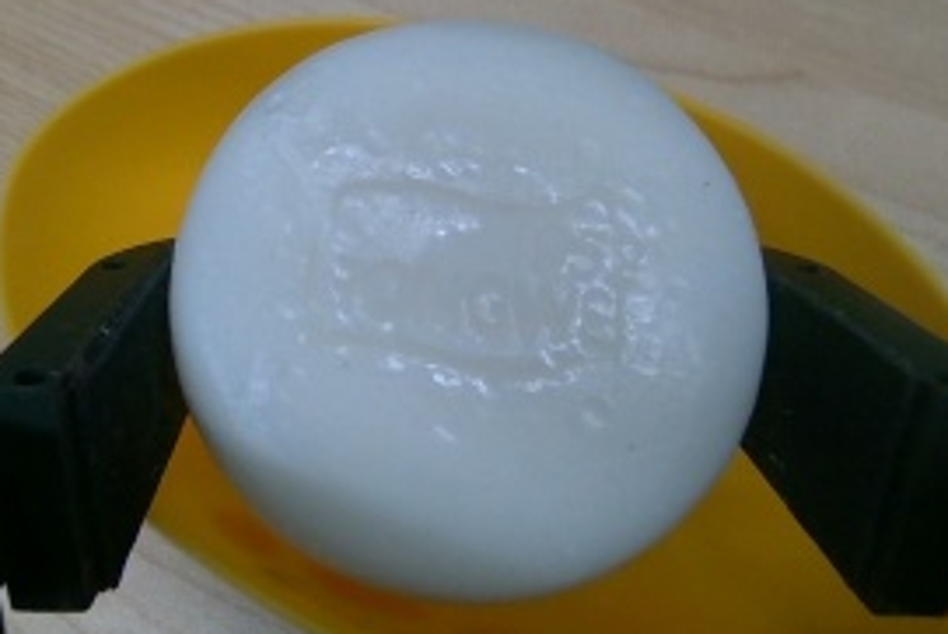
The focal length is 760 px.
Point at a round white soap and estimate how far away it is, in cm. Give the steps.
Position in the image: (467, 271)
Edges: (173, 309), (764, 309)
Span in pixels = 764 - 173 = 591 px
Real span ≈ 5.9 cm
Depth = focal length × real span / span in pixels = 760 × 5.9 / 591 = 7.6 cm
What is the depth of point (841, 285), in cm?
8.2
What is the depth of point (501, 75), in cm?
8.1
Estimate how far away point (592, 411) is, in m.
0.070
